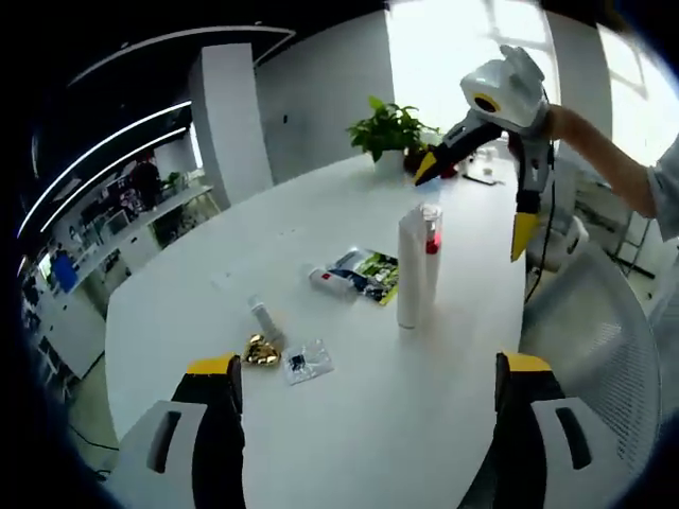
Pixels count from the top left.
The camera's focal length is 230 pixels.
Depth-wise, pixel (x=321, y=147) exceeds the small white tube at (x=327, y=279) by 2275 millimetres.
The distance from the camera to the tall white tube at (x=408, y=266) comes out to 219 millimetres.
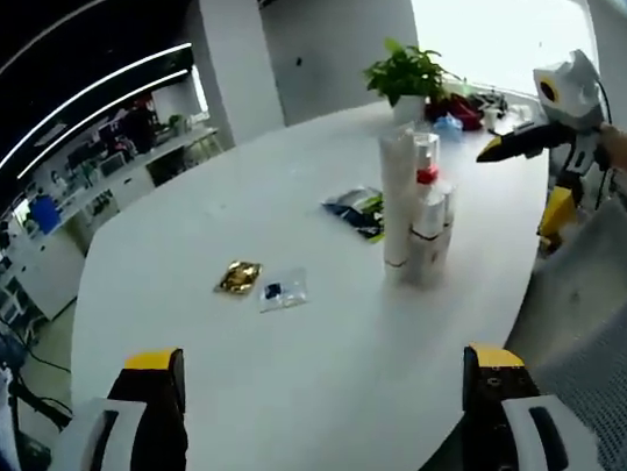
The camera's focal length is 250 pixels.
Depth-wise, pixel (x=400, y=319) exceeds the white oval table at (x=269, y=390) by 39 millimetres.
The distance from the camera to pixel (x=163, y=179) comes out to 2807 millimetres.
